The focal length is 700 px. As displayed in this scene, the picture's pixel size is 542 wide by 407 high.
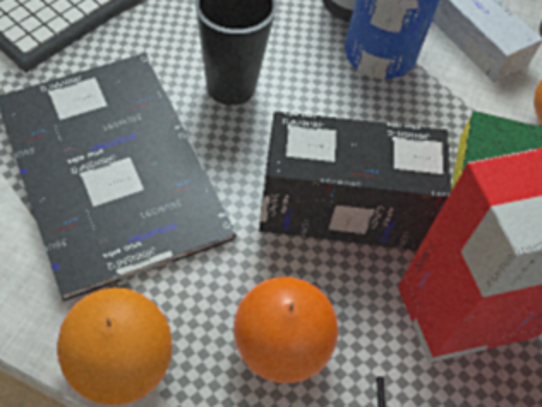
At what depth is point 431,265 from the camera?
0.499 metres

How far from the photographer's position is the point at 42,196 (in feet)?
1.869

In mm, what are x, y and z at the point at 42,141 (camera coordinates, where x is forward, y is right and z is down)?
(600, -203, -55)

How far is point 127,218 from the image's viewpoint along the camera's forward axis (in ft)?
1.856

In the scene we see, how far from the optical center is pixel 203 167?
23.67 inches

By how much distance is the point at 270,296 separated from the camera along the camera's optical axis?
481 mm

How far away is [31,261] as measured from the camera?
1.804ft

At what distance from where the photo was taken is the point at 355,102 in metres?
0.669

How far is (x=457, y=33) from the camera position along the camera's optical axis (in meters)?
0.712

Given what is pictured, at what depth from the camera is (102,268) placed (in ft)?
1.770
